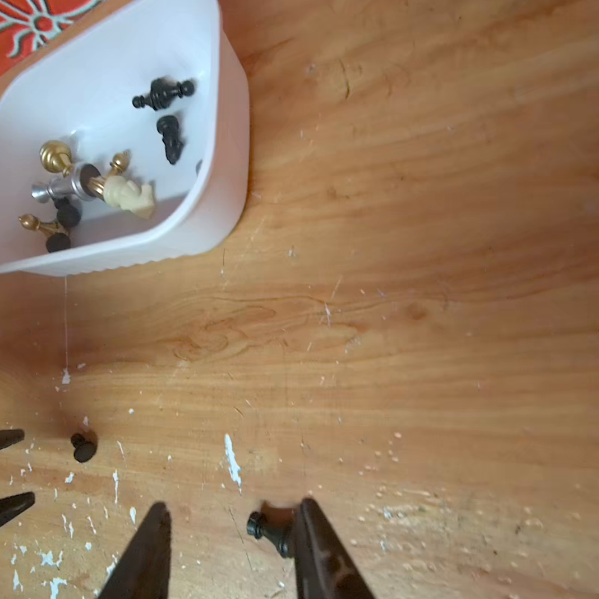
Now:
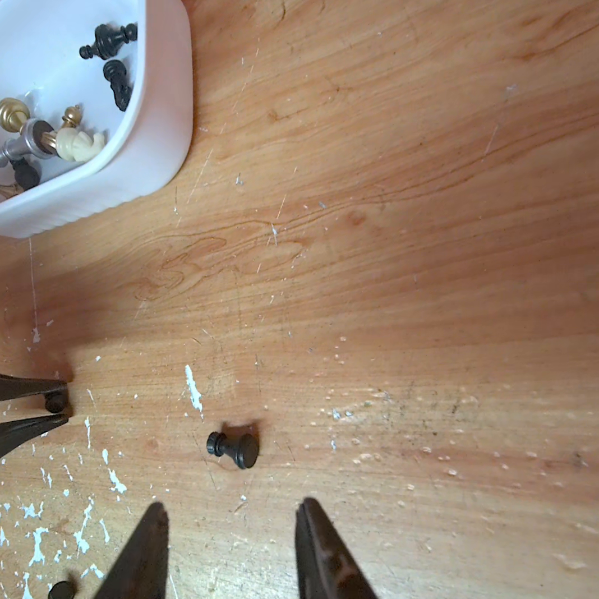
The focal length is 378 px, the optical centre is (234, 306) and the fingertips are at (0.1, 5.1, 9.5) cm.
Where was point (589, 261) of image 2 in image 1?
out of view
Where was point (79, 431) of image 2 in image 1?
[106, 484]
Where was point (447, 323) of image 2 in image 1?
[513, 438]
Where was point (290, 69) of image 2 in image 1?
[352, 149]
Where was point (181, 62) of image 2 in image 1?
[240, 131]
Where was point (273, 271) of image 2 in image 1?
[325, 352]
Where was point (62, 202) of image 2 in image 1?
[110, 258]
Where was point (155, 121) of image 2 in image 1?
[214, 196]
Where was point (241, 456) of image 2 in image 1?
[286, 546]
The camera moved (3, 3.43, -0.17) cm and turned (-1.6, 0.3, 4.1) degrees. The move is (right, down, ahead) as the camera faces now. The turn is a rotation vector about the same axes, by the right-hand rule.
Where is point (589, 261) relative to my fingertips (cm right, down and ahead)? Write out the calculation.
Same point in image 1: out of view, so can't triangulate
Depth ≈ 15.2 cm
Right of the camera ≈ 14.4 cm
Down from the camera ≈ -1.7 cm
Offset = (right, down, depth) - fingertips = (14.4, -1.7, 15.2) - (0.1, 5.1, 9.5) = (14.3, -6.8, 5.7) cm
Would the fingertips close on that exact spot? no
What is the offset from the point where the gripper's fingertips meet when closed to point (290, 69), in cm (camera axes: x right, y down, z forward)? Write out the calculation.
Same point in image 1: (352, 149)
Lens distortion: small, but non-square pixels can throw off triangulation
Depth ≈ 23.1 cm
Right of the camera ≈ 3.5 cm
Down from the camera ≈ -13.5 cm
Offset = (right, down, depth) - fingertips = (3.5, -13.5, 23.1) - (0.1, 5.1, 9.5) = (3.4, -18.6, 13.6) cm
Would the fingertips close on that exact spot? no
